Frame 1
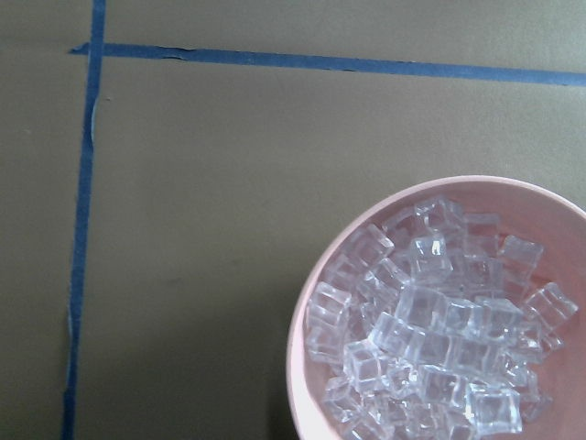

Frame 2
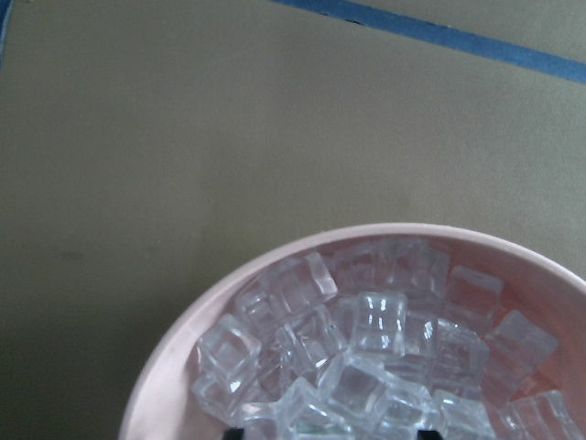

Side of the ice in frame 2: right.
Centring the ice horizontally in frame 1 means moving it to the left.
